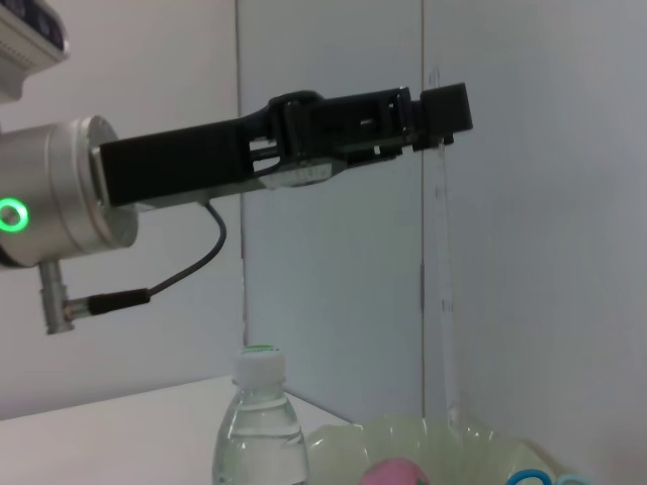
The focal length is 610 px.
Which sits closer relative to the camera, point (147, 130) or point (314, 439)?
point (314, 439)

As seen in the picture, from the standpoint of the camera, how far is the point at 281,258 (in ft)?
2.848

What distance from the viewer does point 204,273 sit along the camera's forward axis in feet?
3.044

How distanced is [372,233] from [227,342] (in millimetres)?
377

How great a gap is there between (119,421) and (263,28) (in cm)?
55.3

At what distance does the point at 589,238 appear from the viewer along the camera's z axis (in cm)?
47.1

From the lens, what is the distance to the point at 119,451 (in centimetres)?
67.4

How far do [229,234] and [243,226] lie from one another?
0.025 metres

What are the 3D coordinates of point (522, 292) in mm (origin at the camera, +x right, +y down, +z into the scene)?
(164, 42, 527)

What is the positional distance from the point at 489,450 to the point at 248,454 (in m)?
0.269

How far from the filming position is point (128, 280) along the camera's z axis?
871 mm

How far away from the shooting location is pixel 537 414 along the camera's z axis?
20.63 inches

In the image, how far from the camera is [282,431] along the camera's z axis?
1.223 feet

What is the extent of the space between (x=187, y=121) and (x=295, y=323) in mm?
331

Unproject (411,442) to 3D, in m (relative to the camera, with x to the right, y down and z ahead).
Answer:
(0.077, 0.188, 0.582)

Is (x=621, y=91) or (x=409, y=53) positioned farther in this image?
(x=409, y=53)

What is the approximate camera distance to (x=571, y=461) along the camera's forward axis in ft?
1.637

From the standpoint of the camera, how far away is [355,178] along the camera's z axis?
0.709m

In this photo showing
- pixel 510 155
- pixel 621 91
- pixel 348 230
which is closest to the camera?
pixel 621 91

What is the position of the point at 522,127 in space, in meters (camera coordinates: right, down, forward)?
(0.160, -0.097, 0.513)

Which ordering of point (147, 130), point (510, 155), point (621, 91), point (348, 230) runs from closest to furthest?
point (621, 91) → point (510, 155) → point (348, 230) → point (147, 130)

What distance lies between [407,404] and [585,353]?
0.760 feet

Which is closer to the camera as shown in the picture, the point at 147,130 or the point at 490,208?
the point at 490,208
